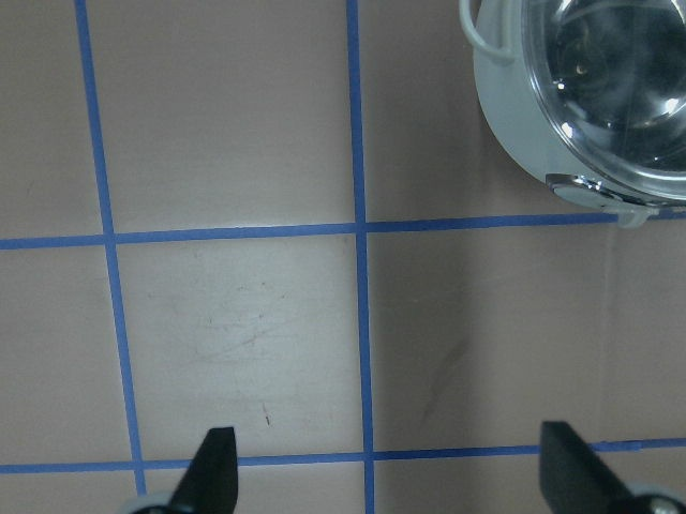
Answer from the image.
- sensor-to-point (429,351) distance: 19.6 inches
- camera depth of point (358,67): 17.6 inches
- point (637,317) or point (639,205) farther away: point (637,317)
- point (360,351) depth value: 19.6 inches
